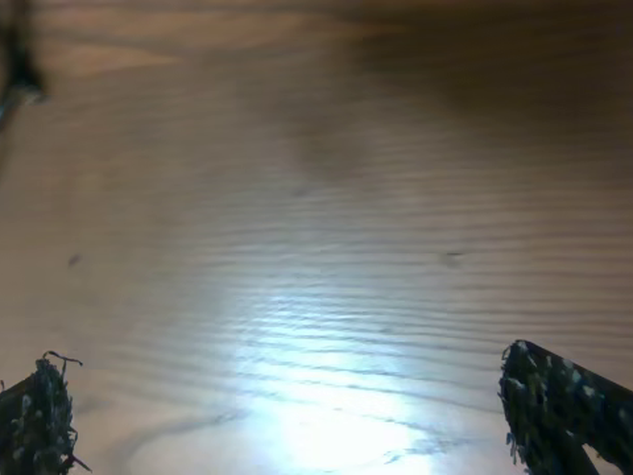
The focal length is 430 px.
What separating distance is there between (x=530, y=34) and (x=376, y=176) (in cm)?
7.8

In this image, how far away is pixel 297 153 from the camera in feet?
0.633

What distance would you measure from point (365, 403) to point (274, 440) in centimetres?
5.2

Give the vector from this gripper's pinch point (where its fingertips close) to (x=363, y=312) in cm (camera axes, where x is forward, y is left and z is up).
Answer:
(10.5, -3.1, 0.0)

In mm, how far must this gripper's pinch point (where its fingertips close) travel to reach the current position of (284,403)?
128

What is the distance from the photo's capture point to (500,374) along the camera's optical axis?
19.4 cm

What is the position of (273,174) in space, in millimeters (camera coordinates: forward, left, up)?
(196, 20, 29)

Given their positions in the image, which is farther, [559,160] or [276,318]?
[276,318]

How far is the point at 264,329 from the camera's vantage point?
0.209 m

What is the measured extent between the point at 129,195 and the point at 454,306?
16.4cm

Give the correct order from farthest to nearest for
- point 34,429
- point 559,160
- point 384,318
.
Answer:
point 384,318
point 559,160
point 34,429

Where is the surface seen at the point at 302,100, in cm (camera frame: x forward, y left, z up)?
(18.9, 0.6, 6.0)

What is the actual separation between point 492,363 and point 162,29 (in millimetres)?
213

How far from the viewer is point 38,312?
0.230 meters

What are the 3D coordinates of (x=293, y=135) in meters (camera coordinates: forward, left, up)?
(0.192, 0.011, 0.046)

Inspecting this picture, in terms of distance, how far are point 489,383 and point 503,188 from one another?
85mm

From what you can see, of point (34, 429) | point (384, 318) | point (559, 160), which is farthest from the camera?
point (384, 318)

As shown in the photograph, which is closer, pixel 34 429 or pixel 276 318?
pixel 34 429

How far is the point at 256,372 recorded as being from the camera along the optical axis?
21.3 cm

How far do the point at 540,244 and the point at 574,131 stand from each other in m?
0.046

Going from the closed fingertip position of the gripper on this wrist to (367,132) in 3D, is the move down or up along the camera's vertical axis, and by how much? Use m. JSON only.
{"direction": "up", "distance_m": 0.080}

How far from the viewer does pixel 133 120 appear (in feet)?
0.666

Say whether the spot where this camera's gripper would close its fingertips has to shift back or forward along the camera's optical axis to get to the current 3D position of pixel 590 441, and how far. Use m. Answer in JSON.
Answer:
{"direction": "back", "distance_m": 0.028}

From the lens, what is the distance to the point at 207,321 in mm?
213

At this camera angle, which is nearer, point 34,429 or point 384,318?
point 34,429

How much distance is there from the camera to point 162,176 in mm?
205

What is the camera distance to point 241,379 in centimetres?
21.5
